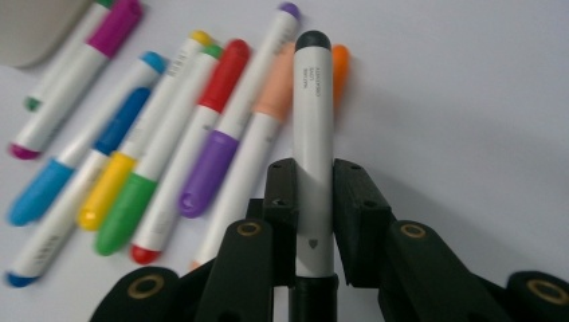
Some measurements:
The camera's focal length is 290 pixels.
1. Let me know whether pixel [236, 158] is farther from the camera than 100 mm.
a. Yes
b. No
a.
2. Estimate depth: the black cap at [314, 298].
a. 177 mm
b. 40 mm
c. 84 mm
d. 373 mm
c.
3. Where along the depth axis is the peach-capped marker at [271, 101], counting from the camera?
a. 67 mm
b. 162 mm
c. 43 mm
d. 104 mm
b.
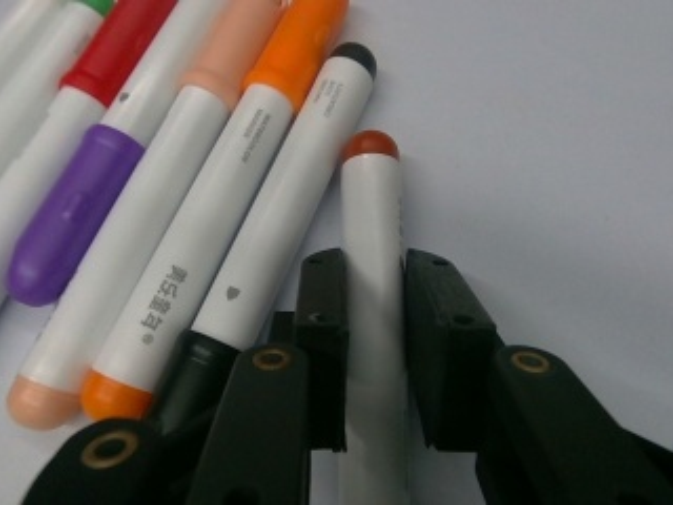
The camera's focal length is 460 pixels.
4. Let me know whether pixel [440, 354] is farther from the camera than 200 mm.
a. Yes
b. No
b.
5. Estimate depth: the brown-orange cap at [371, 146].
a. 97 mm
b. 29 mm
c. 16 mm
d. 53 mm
a.
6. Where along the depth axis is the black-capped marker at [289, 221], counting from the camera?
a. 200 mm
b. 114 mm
b.
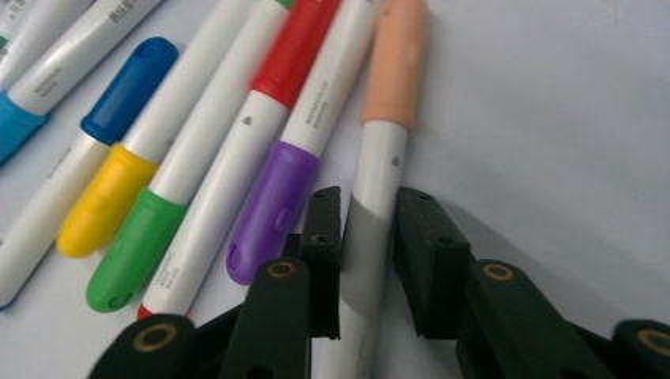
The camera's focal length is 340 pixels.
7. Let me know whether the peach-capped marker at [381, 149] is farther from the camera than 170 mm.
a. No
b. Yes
a.
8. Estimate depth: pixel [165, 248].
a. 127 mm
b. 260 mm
a.
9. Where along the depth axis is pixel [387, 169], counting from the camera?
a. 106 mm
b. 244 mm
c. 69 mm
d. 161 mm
a.
